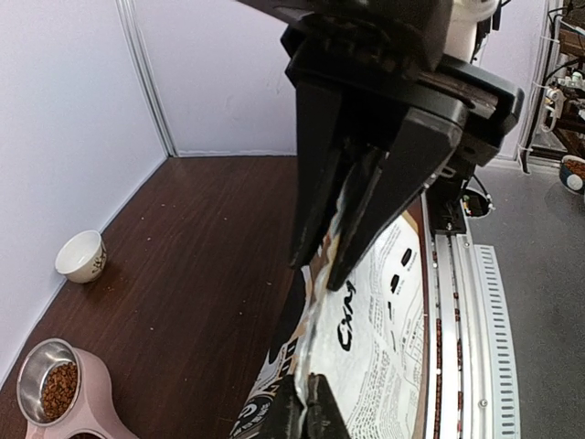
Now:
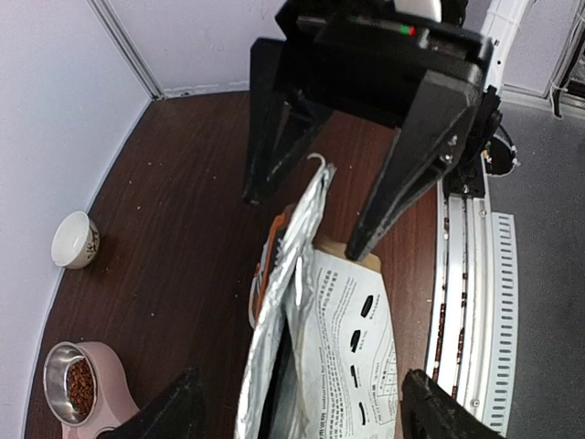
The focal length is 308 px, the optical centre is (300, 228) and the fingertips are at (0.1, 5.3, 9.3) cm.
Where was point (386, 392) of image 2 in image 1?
[413, 356]
